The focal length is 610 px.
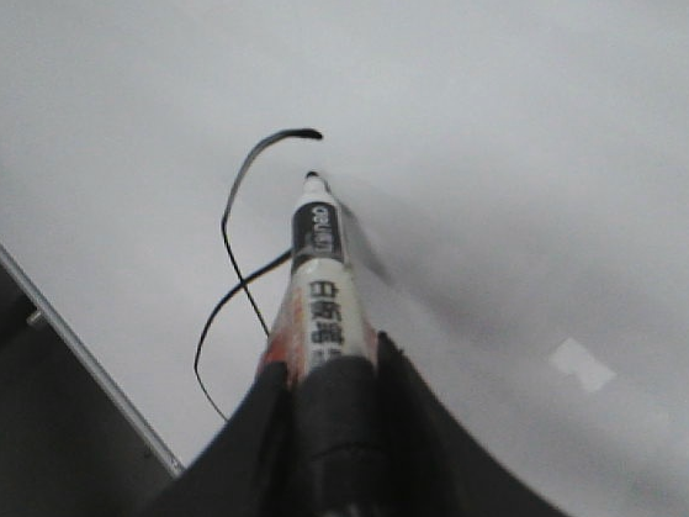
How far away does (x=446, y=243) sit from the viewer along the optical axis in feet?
0.583

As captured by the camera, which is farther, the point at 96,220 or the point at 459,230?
the point at 96,220

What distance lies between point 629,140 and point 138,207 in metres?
0.219

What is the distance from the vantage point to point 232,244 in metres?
0.248

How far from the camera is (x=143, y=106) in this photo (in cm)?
25.2

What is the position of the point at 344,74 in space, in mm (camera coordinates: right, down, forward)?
(0, -55, 179)

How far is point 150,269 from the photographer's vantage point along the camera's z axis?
0.300 meters

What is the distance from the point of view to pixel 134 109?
0.257 m

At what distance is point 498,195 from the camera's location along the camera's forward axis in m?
0.161

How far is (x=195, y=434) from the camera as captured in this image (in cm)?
33.6

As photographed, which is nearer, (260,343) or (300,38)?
(300,38)

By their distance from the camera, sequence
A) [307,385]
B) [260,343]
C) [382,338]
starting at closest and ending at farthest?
1. [307,385]
2. [382,338]
3. [260,343]

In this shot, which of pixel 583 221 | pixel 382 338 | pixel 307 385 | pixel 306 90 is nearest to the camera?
pixel 307 385

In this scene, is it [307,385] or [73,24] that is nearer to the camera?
[307,385]

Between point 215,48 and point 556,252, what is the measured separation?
5.29 inches

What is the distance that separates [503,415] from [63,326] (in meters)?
0.328

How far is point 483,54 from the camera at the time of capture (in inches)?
5.88

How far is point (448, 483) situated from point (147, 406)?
32.9 cm

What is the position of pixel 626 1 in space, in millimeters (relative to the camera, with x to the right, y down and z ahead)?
(58, -52, 125)

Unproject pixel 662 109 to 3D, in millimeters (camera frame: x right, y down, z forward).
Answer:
(66, -31, 129)

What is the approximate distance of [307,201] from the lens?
17.8 centimetres

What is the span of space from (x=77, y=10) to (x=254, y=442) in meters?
0.240

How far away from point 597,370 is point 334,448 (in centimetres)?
10.3
